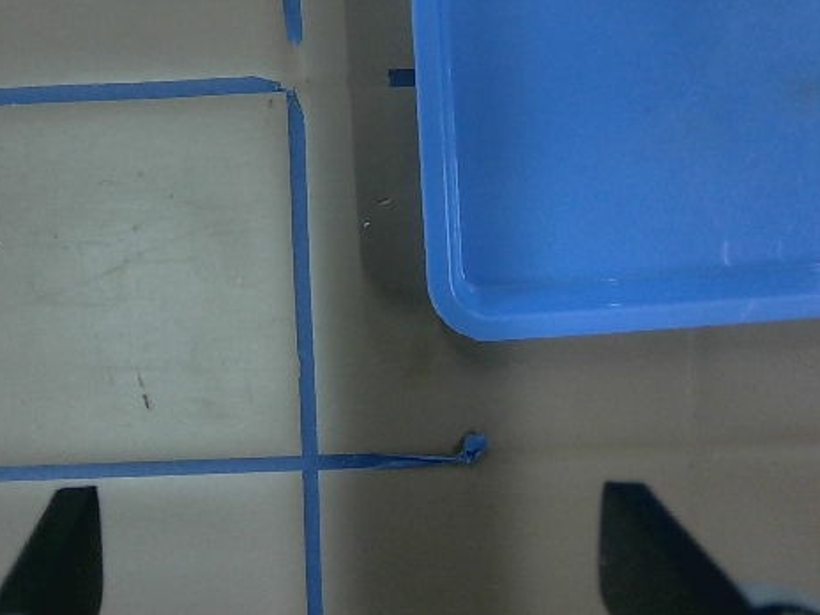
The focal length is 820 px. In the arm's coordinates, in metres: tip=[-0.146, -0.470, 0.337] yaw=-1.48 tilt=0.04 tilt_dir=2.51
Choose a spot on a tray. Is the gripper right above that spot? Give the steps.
Tray: at (633, 15)
Where the gripper would land: (324, 219)
Error right in the image ≈ 0.182 m
Error up in the image ≈ 0.120 m
Image right, in the arm's axes = (cos(yaw), sin(yaw)) = (cos(-1.48), sin(-1.48)) = (0.091, -0.996)
Image up, in the arm's axes = (-sin(yaw), cos(yaw)) = (0.996, 0.091)
Move = error right × image right + error up × image up = 0.182 × (0.091, -0.996) + 0.120 × (0.996, 0.091) = (0.136, -0.170) m
Goal = tip + move = (-0.146, -0.470) + (0.136, -0.170) = (-0.010, -0.640) m
Distance to move = √(0.136² + (-0.170)²) = 0.218 m
Lined up (within 0.02 m)? 0.218 ≥ 0.02, so no
